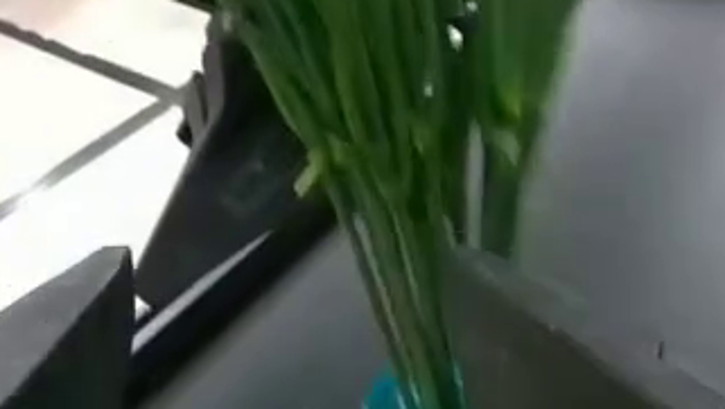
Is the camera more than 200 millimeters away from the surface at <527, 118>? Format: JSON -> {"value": false}
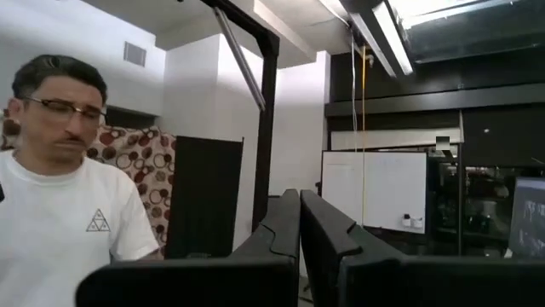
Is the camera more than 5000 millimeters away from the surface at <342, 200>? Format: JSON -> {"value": false}
